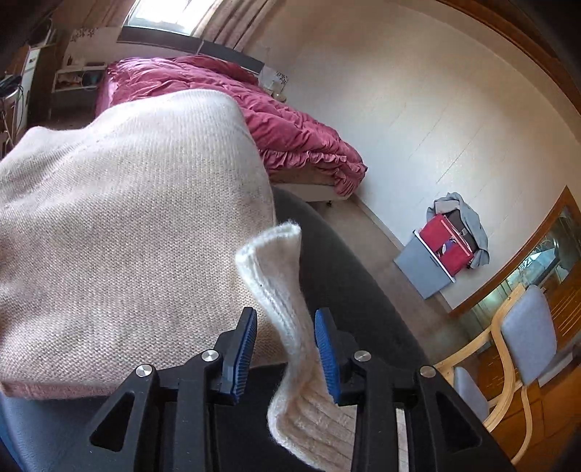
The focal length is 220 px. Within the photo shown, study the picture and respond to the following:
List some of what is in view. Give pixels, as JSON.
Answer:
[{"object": "cuff", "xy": [279, 276]}]

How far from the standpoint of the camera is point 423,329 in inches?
56.47

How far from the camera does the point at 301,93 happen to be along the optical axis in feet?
8.239

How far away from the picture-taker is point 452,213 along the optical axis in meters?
1.476

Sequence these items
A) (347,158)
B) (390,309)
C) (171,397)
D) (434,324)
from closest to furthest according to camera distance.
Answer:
(171,397) < (390,309) < (347,158) < (434,324)

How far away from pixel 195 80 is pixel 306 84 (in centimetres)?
235.9

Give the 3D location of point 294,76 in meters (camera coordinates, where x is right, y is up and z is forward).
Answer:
(0.128, 2.552, 2.488)

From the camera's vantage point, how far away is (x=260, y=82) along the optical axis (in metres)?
2.268

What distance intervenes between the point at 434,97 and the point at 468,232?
1.479 m

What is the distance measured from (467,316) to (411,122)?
249.2cm

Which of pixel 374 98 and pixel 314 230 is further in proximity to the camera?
pixel 374 98

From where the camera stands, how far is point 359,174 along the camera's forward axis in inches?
59.79

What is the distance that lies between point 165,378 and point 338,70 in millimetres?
3207

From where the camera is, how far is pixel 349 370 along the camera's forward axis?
7.1cm

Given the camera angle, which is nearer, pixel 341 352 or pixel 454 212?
pixel 341 352

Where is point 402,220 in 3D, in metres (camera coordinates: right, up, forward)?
(1.229, 0.347, 2.109)

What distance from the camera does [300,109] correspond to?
2.593 meters

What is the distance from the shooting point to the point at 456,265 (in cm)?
147.5
